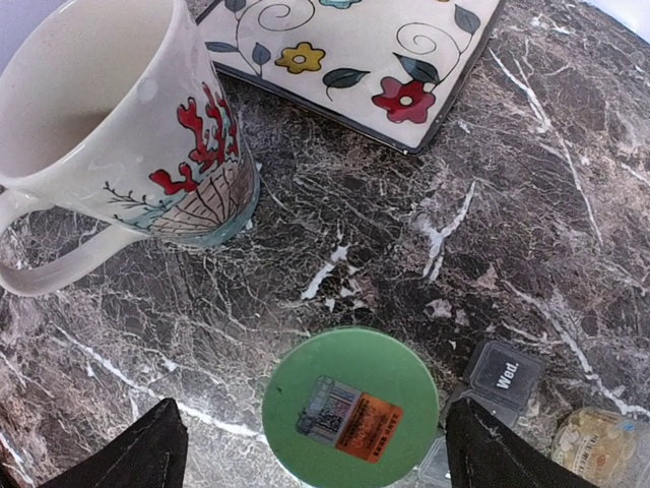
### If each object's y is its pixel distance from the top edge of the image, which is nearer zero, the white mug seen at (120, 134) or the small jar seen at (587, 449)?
the white mug

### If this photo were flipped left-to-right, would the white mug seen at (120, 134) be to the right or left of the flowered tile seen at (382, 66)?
right

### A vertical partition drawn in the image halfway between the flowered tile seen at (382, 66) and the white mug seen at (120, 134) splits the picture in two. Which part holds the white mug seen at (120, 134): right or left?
left

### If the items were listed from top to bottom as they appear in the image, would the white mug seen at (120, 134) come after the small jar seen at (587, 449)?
no

